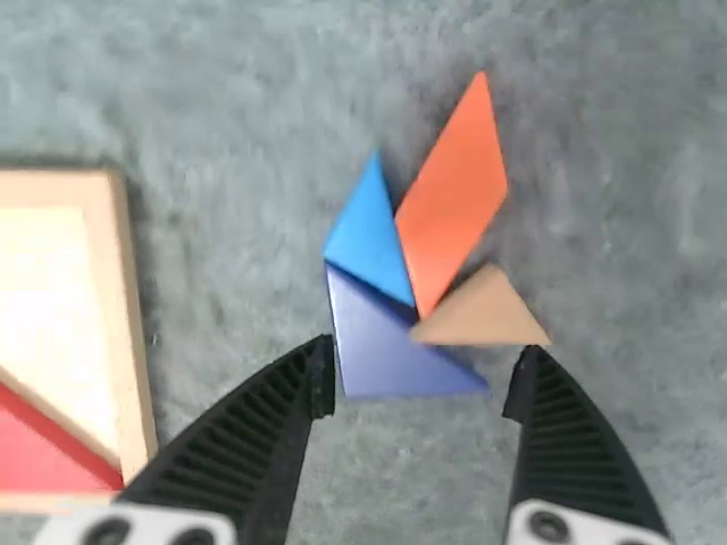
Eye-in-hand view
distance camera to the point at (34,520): 199 mm
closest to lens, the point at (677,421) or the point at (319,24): the point at (319,24)
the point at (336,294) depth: 162 mm
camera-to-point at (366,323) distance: 166 mm
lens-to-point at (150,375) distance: 179 mm
